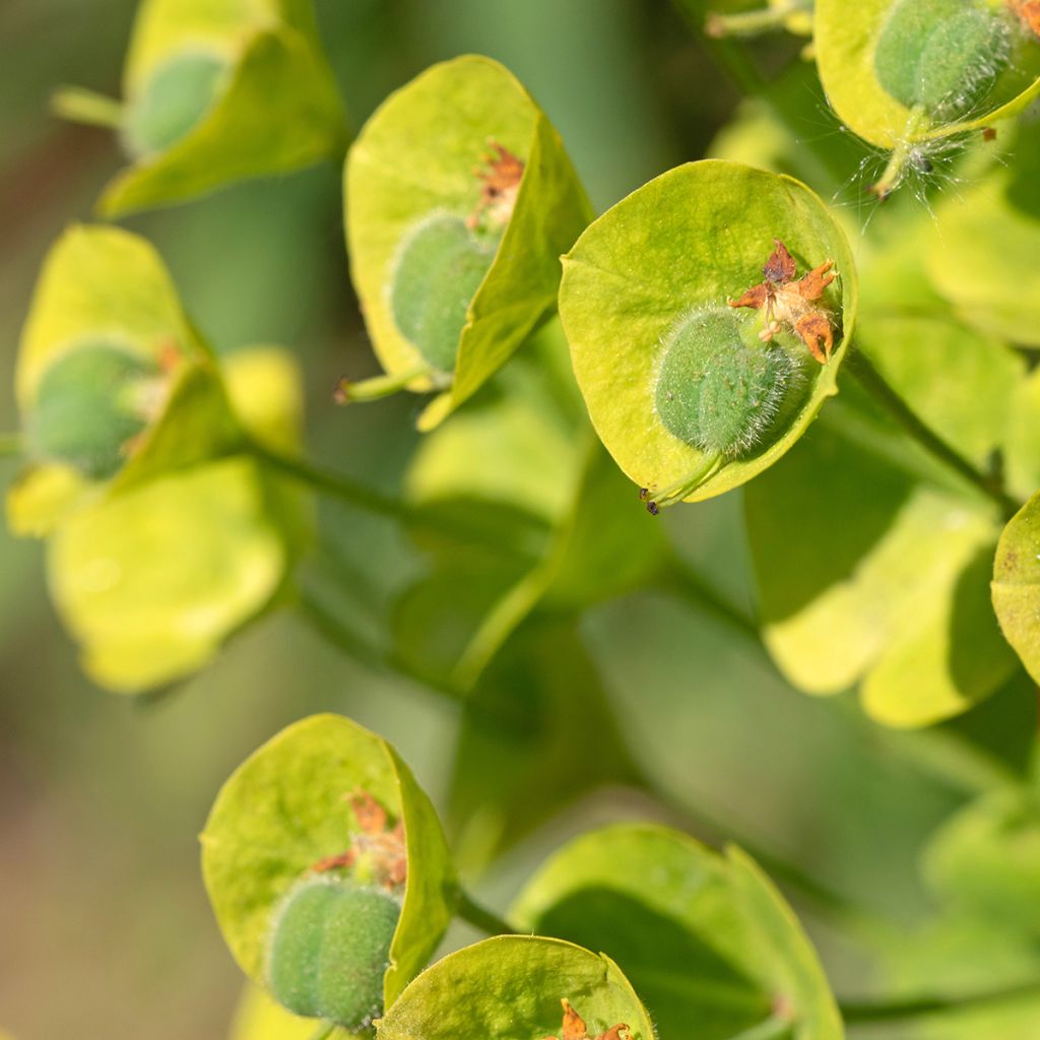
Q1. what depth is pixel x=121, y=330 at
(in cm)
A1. Depth: 11.0 cm.

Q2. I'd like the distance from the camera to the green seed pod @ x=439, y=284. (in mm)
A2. Roughly 91 mm.

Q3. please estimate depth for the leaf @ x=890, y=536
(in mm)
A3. Looks like 96 mm.

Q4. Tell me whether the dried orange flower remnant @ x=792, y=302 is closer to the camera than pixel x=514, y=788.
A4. yes

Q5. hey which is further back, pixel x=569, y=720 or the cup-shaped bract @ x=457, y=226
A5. Pixel x=569, y=720.

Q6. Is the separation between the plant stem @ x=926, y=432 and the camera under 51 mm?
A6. no

